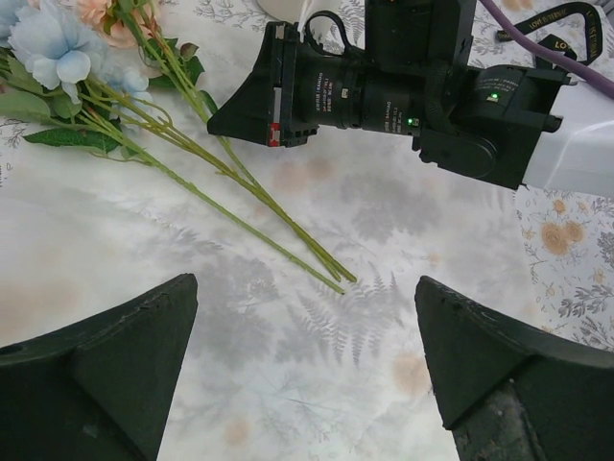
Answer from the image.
Given the surface at 113,361 and the surface at 436,440, return the one closer to the camera.

the surface at 113,361

distance from camera to the surface at 302,254?

0.386 m

Tell me which of the surface at 171,32 and the surface at 545,380 sits nearer to the lens.

the surface at 545,380

If I'm looking through this camera, how far away is the surface at 97,161?

0.358 m

i need the depth for the surface at 587,35

0.695 m

